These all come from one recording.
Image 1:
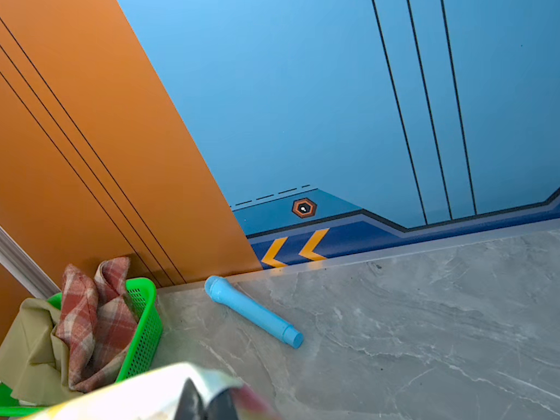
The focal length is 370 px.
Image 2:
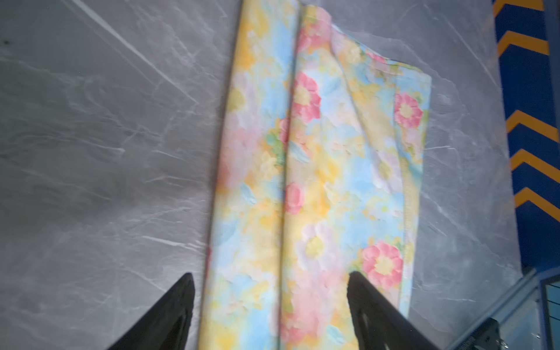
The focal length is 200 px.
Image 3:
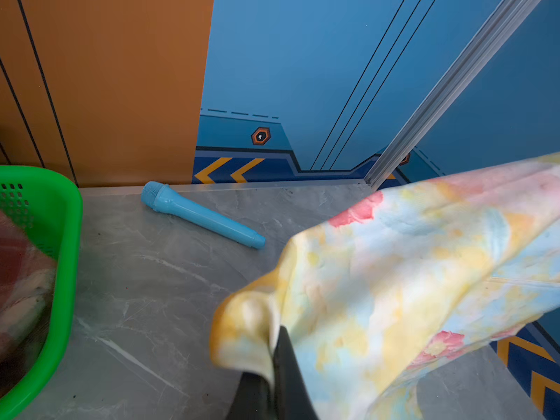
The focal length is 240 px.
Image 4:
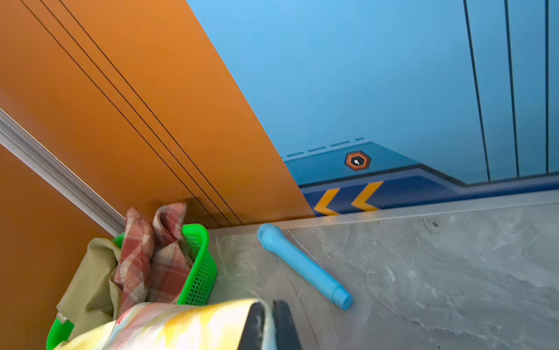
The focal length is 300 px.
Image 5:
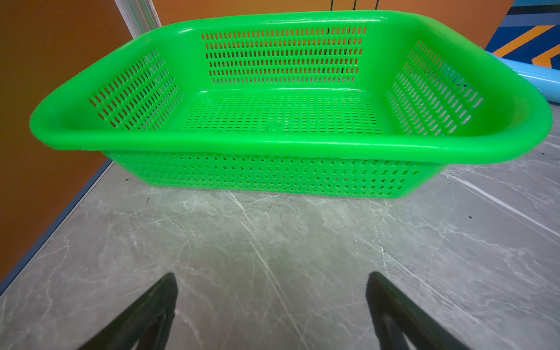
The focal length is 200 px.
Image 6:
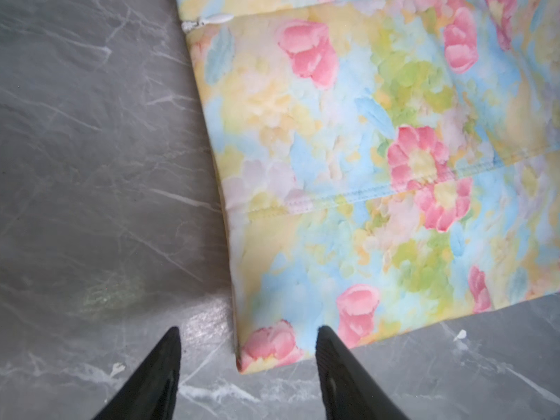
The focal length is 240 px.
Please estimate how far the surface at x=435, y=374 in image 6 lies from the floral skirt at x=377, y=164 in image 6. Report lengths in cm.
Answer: 17.1
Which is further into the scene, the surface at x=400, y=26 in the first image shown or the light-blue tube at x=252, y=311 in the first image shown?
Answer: light-blue tube at x=252, y=311 in the first image shown
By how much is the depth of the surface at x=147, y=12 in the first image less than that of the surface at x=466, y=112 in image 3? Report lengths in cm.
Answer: 9.1
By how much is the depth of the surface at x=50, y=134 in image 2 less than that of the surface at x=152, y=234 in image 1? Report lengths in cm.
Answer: 64.2
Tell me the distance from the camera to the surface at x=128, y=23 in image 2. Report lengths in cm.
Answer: 15.9
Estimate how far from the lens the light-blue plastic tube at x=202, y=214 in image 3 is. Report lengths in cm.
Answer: 42.0
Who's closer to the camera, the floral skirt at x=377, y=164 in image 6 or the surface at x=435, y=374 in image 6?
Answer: floral skirt at x=377, y=164 in image 6
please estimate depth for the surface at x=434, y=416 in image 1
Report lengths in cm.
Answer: 51.3
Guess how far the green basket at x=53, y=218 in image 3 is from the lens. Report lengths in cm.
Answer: 31.0
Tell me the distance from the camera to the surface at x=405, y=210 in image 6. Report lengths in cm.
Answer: 14.4
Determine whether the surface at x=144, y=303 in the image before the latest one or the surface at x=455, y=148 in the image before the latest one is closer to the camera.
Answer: surface at x=144, y=303 in the image before the latest one
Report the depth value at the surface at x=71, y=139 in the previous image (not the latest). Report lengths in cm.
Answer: 12.9
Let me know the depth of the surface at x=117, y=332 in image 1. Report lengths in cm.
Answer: 69.1
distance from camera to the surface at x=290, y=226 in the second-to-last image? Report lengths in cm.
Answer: 18.5
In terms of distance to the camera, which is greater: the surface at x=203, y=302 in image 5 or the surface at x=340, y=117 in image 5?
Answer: surface at x=340, y=117 in image 5
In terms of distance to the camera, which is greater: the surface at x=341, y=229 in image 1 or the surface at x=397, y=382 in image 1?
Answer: surface at x=341, y=229 in image 1
